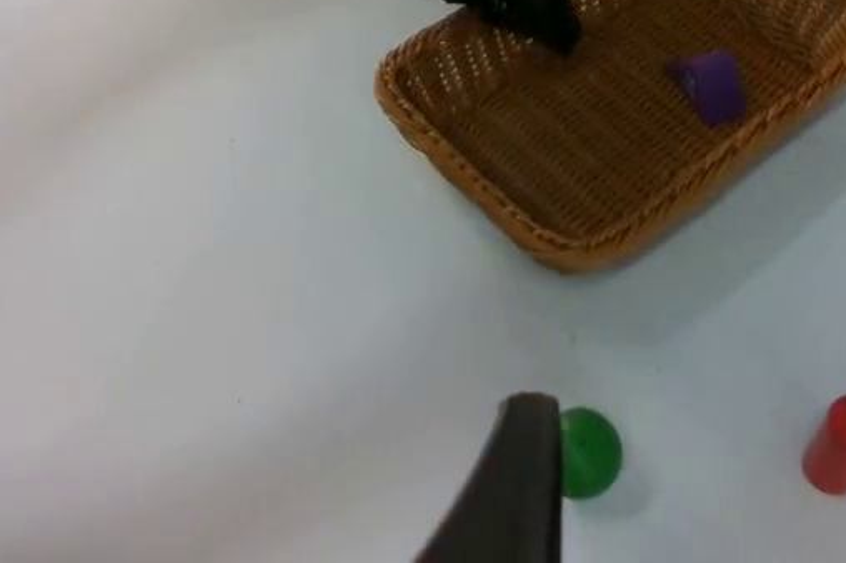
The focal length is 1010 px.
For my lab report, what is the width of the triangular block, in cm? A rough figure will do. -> 4 centimeters.
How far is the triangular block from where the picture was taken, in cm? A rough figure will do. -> 66 centimeters.
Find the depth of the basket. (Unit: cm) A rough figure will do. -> 70 centimeters.
